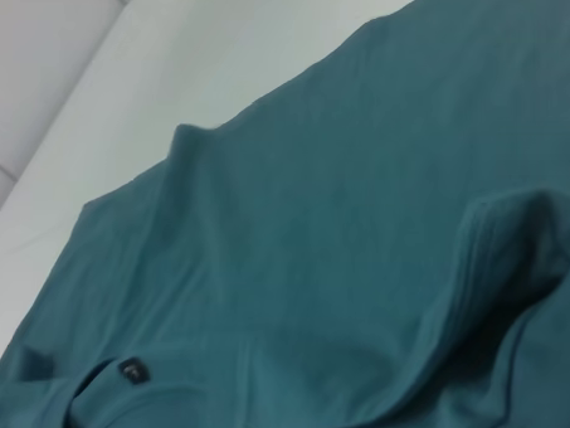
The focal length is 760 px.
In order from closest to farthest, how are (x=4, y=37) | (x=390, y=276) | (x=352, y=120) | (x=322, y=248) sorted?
(x=390, y=276) → (x=322, y=248) → (x=352, y=120) → (x=4, y=37)

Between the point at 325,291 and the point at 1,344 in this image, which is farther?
the point at 1,344

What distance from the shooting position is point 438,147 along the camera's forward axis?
15.14 inches

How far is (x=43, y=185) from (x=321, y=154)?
59.0 centimetres

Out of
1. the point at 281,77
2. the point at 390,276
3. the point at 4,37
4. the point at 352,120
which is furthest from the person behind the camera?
the point at 4,37

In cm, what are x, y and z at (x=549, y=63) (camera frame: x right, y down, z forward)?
(12.3, -7.0, 36.8)

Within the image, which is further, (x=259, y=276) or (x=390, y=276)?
(x=259, y=276)

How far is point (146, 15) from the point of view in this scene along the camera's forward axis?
3.713ft

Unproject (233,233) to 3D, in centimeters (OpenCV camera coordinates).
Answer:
(-3.2, 1.2, 47.0)

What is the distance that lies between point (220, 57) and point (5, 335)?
1.102 feet

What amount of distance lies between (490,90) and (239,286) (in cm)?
16.8

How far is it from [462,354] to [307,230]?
6.18 inches

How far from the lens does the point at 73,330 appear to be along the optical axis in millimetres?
546

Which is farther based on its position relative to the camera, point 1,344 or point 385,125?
point 1,344

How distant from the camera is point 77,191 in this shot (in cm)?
82.4

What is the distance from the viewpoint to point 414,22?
488 millimetres

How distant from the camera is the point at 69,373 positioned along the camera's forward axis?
50.4 cm

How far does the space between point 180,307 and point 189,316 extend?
1.6cm

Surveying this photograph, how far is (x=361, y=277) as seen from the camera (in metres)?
0.362

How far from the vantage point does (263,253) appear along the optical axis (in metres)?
0.434

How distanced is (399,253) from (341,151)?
0.359ft

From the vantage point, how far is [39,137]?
1136mm

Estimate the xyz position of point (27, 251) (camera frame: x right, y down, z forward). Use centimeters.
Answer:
(-28.1, 4.0, 82.2)
